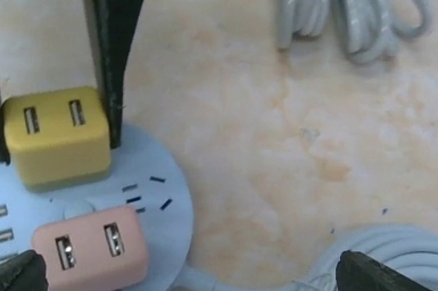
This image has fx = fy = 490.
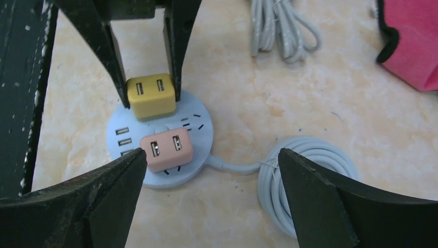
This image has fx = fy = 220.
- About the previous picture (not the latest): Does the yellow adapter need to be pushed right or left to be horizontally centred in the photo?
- right
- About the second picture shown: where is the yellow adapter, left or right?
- left
